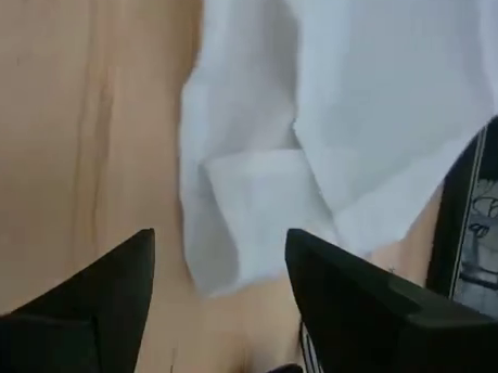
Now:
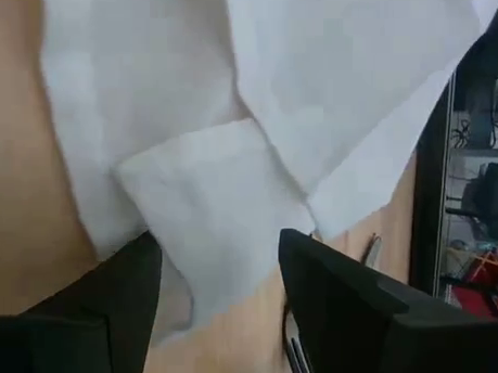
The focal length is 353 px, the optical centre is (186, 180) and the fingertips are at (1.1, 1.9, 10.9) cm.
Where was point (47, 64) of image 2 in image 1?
[186, 88]
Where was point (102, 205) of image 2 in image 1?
[194, 189]
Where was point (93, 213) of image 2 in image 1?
[188, 194]
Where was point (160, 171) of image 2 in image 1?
[232, 173]
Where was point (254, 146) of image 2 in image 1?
[298, 171]
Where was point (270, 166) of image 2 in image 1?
[312, 187]
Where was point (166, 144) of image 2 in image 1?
[239, 155]
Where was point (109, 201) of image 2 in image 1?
[198, 187]
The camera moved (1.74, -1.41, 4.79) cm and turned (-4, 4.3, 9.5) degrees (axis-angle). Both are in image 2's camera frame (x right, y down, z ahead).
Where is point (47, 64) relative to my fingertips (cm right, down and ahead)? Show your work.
Match in image 1: (186, 88)
Lens distortion: small
With the camera's turn undone = (186, 88) rotated by (4, -4.3, -9.5) degrees = (142, 64)
Parallax in x = 142 − 47 = 95 px
Pixels from centre = 142 − 186 = -44 px
Depth = (focal length × move right − pixels from centre × move ahead) / parallax = (353 × 1.74 − (-44) × 4.79) / 95 = (614.22 − (-210.76)) / 95 = 824.98 / 95 = 8.7 cm
Right of the camera = (x − centre x) × depth / focal length = (47 − 186) × 8.7 / 353 = -3.4 cm
Down from the camera = (y − centre y) × depth / focal length = (64 − 180) × 8.7 / 353 = -2.9 cm
From the fingertips = (right, down, depth) − fingertips = (-3.4, -2.9, 8.7) − (1.1, 1.9, 10.9) = (-4.5, -4.8, -2.2) cm
If I closed now, would that point be between the fingertips? no
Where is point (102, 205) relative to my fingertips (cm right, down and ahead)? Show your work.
Match in image 1: (194, 189)
Lens distortion: small
With the camera's turn undone = (194, 189) rotated by (4, -4.3, -9.5) degrees = (167, 165)
Parallax in x = 167 − 102 = 65 px
Pixels from centre = 167 − 186 = -19 px
Depth = (focal length × move right − pixels from centre × move ahead) / parallax = (353 × 1.74 − (-19) × 4.79) / 65 = (614.22 − (-91.01)) / 65 = 705.23 / 65 = 10.8 cm
Right of the camera = (x − centre x) × depth / focal length = (102 − 186) × 10.8 / 353 = -2.6 cm
Down from the camera = (y − centre y) × depth / focal length = (205 − 180) × 10.8 / 353 = 0.8 cm
From the fingertips = (right, down, depth) − fingertips = (-2.6, 0.8, 10.8) − (1.1, 1.9, 10.9) = (-3.7, -1.1, -0.1) cm
If I closed now, would that point be between the fingertips? maybe
